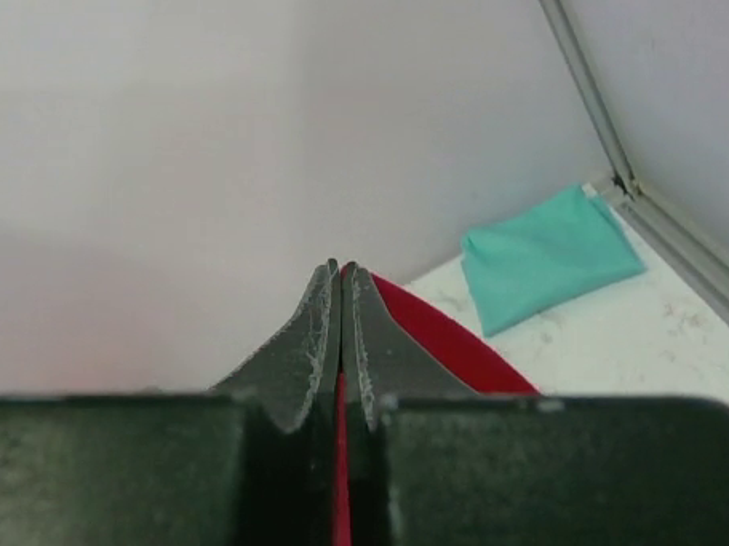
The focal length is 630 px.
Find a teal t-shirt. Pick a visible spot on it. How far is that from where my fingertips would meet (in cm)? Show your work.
Where the fingertips would meet: pixel (342, 280), depth: about 14.9 cm
Teal t-shirt: pixel (549, 257), depth: about 84.5 cm
Ahead = object depth - fingertip depth = 84.5 - 14.9 = 69.6 cm
Right of the fingertips: about 27.1 cm
Down from the fingertips: about 6.7 cm
Straight-line distance = sqrt(ahead^2 + right^2 + down^2) = sqrt(69.6^2 + 27.1^2 + 6.7^2) = 75.0 cm
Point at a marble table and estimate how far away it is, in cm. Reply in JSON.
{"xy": [649, 360], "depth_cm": 68.9}
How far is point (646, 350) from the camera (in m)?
0.700
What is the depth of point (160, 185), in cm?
91.1
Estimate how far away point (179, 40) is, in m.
0.822
